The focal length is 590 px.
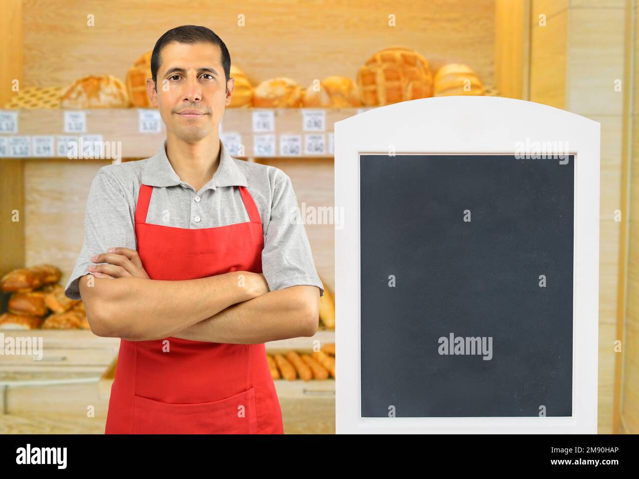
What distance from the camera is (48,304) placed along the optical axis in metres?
2.30

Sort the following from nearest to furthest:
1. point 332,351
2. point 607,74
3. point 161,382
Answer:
point 161,382, point 607,74, point 332,351

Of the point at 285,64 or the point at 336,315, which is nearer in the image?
the point at 336,315

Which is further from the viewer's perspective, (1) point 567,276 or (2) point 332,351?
(2) point 332,351

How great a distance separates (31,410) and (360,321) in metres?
1.82

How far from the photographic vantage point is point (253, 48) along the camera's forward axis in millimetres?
2429

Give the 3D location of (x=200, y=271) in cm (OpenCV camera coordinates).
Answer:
(-24, 6, 117)

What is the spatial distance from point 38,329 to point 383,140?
71.9 inches

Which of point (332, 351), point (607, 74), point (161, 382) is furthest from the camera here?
point (332, 351)

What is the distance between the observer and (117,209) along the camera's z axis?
1.13 metres

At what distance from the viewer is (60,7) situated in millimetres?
2410

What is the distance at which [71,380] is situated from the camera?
7.23 feet

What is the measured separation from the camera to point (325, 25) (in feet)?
7.95

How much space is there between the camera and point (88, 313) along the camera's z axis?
1.05 metres

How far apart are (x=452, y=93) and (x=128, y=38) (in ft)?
4.34

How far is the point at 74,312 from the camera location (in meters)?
2.29

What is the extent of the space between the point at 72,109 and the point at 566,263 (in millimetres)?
1812

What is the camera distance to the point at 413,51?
224cm

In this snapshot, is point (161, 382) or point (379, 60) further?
point (379, 60)

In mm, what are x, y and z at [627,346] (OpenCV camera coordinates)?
(954, 333, 1837)

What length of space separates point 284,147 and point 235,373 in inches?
42.6

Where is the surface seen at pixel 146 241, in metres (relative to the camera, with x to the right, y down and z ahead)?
(-0.33, 0.00, 1.14)

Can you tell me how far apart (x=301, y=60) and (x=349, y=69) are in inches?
7.8
